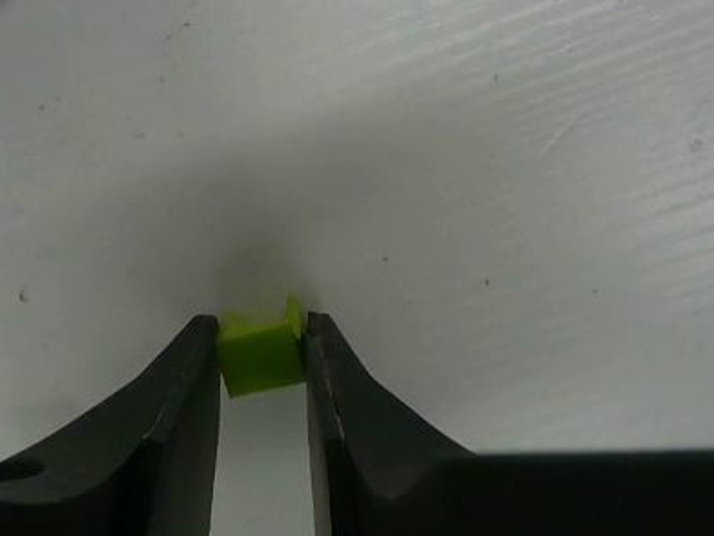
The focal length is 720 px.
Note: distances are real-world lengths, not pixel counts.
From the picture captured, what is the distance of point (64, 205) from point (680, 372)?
0.132m

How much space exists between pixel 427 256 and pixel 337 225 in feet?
0.063

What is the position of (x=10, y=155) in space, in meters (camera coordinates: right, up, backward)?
(-0.071, 0.023, -0.141)

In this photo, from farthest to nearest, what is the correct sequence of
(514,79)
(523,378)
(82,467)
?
1. (523,378)
2. (514,79)
3. (82,467)

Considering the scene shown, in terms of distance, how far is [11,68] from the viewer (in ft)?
0.444

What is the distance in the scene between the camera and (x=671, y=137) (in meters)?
0.139

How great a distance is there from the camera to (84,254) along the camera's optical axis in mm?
149

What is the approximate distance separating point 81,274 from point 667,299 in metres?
0.121

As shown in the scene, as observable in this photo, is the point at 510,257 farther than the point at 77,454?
Yes

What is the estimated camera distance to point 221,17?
132mm

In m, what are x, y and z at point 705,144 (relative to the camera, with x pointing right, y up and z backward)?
(0.065, 0.023, -0.139)

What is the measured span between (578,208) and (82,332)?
107 mm

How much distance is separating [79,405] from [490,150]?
0.349 ft

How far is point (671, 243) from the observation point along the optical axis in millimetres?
146

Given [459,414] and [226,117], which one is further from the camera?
[459,414]

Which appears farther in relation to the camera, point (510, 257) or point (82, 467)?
point (510, 257)

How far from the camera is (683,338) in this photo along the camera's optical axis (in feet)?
0.502

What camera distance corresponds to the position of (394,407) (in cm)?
9.6

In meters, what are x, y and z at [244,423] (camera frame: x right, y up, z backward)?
(-0.025, -0.035, -0.162)

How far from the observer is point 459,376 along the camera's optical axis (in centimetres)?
15.7

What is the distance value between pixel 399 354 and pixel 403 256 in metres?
0.022

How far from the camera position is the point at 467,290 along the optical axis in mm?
150

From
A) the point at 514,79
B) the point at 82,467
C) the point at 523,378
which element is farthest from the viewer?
the point at 523,378
